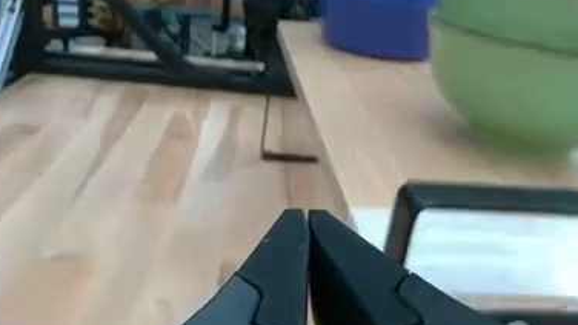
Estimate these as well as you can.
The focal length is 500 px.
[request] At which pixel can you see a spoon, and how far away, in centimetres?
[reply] I can't tell, because I don't see any spoon.
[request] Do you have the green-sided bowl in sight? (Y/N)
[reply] Y
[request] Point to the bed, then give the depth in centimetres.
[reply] The camera can't see the bed from here.
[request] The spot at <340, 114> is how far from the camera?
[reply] The camera is 26.1 cm from the spot at <340, 114>.
